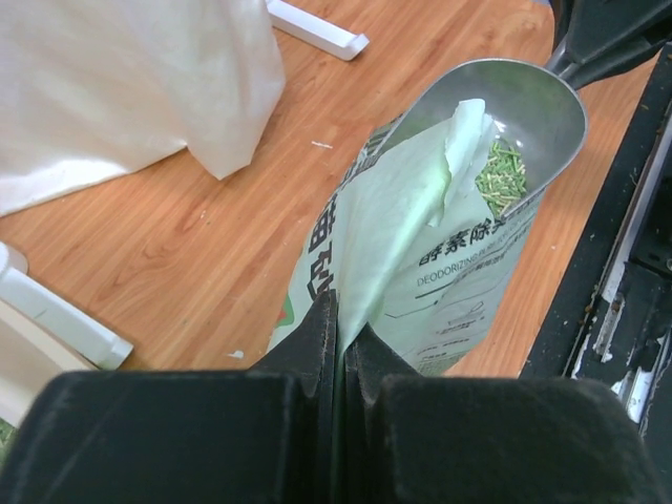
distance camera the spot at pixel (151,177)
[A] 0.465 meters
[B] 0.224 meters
[A] 0.465 meters
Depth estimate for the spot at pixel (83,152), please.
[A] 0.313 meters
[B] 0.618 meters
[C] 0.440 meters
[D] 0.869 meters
[C] 0.440 meters
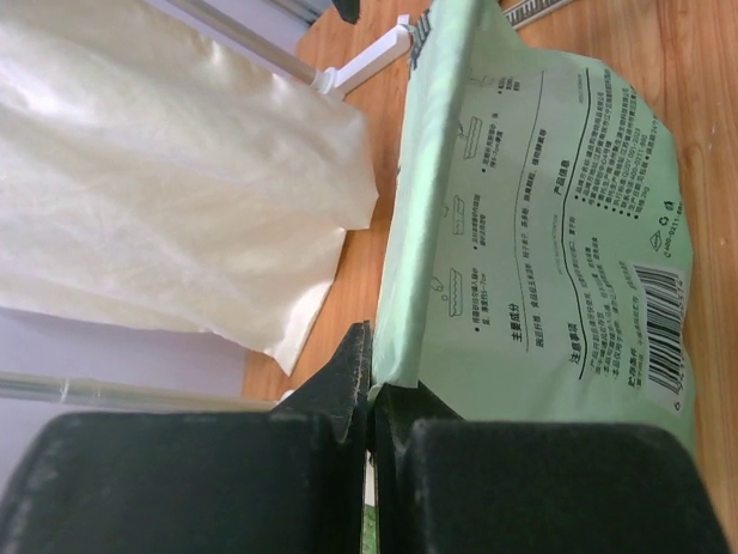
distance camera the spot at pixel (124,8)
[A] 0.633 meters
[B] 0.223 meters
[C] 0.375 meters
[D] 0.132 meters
[C] 0.375 meters
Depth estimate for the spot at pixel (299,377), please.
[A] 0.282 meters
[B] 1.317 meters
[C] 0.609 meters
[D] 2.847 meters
[C] 0.609 meters
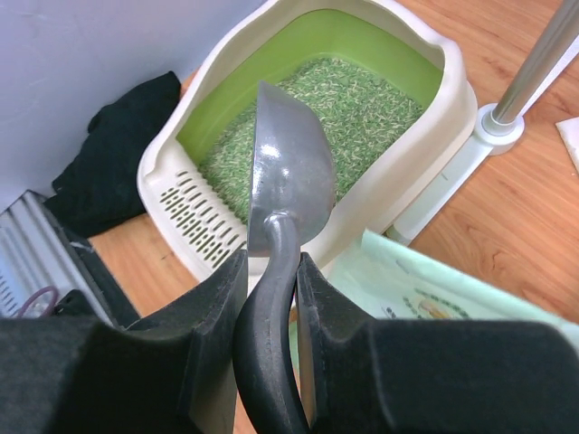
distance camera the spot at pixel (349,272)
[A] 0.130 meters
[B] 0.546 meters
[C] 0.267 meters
[C] 0.267 meters
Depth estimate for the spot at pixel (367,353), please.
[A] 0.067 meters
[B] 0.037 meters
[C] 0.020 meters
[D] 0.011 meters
[B] 0.037 meters
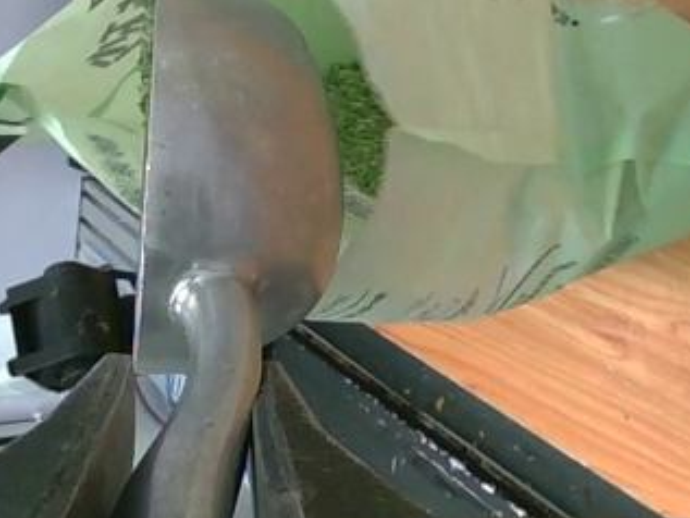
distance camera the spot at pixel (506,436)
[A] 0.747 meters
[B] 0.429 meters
[B] 0.429 meters
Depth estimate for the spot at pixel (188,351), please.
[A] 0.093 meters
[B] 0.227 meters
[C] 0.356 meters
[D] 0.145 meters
[D] 0.145 meters
